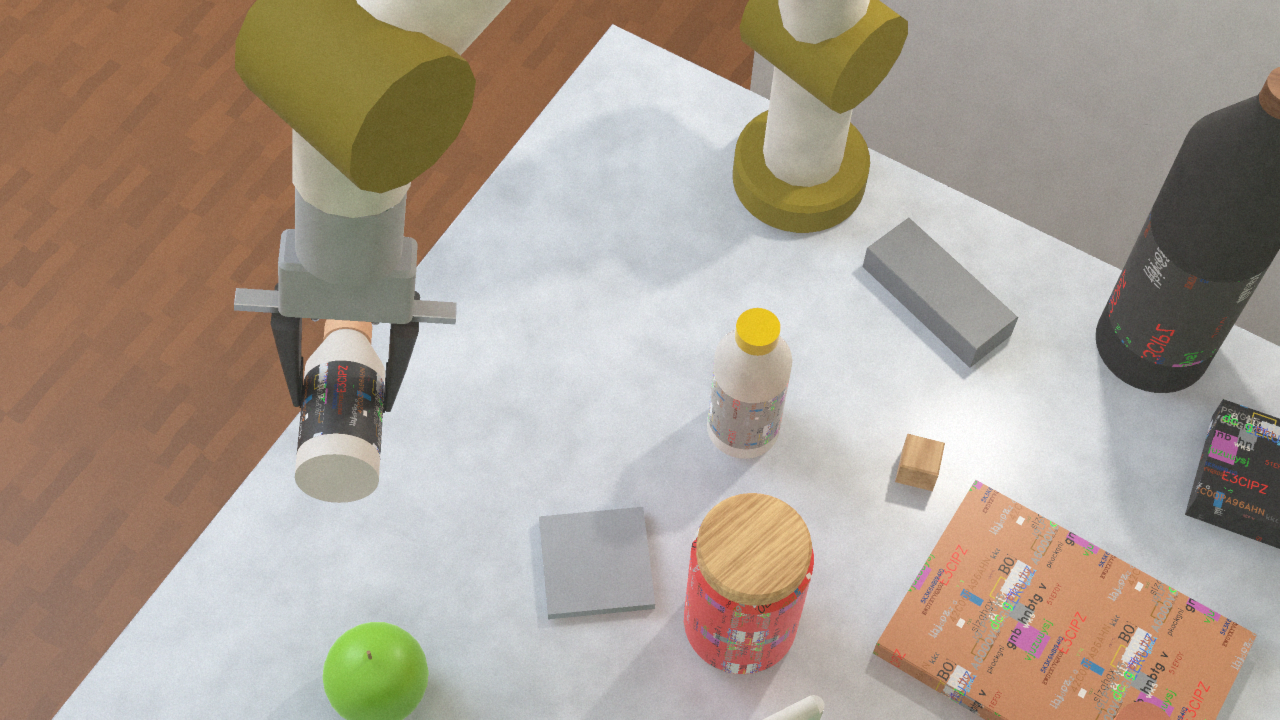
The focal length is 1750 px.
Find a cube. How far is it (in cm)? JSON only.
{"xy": [920, 462], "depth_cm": 125.4}
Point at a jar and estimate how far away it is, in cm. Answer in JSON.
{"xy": [747, 583], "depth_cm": 108.9}
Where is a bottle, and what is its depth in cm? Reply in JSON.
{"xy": [341, 416], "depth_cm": 103.8}
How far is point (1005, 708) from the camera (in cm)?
117.3
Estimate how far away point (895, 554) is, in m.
1.248
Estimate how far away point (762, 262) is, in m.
1.370
